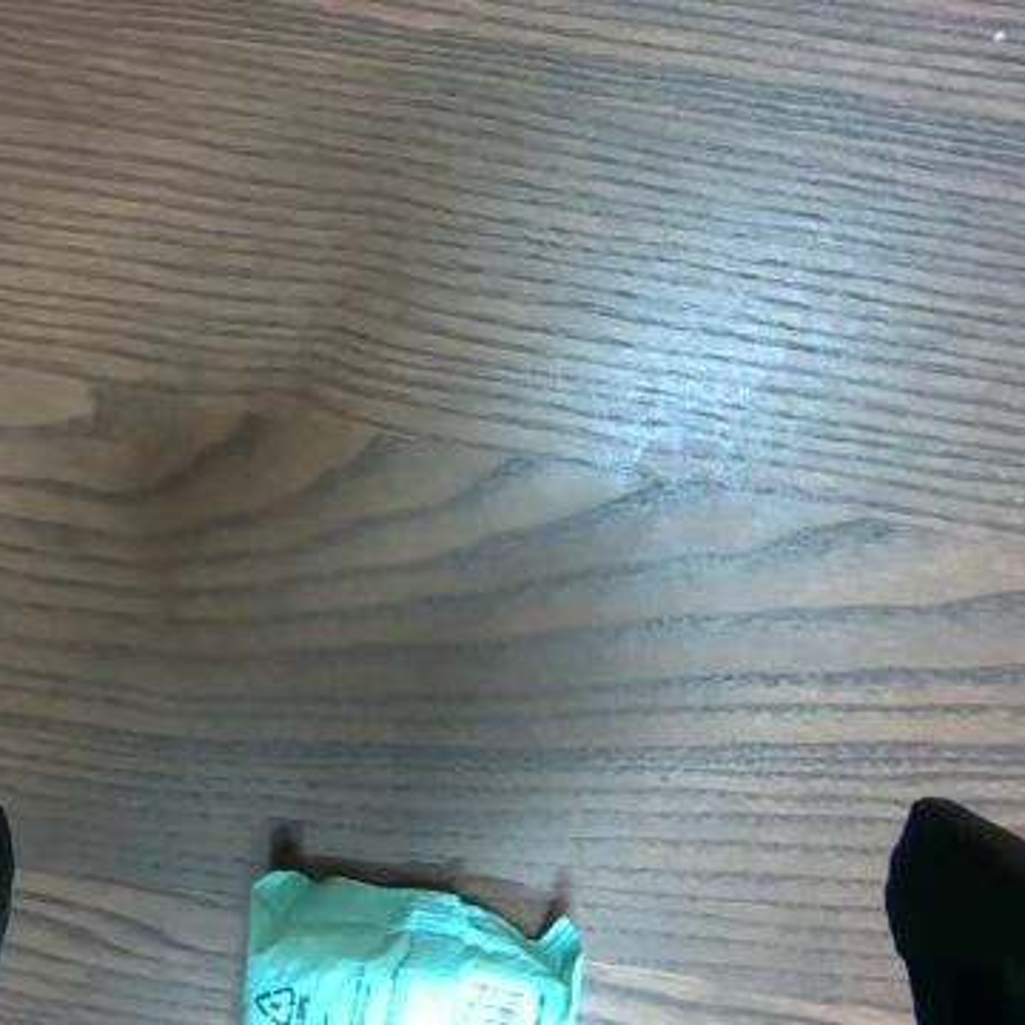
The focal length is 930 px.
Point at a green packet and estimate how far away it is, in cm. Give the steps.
Location: (371, 955)
Opposite edges: (249, 948), (579, 948)
Span in the image = 579 − 249 = 330 px
Physical span ≈ 7.6 cm
Depth = focal length × physical span ÷ span in the image = 930 × 7.6 ÷ 330 = 21.4 cm
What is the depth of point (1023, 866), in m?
0.077
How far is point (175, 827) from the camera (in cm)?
22.7
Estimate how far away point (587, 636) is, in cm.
21.8
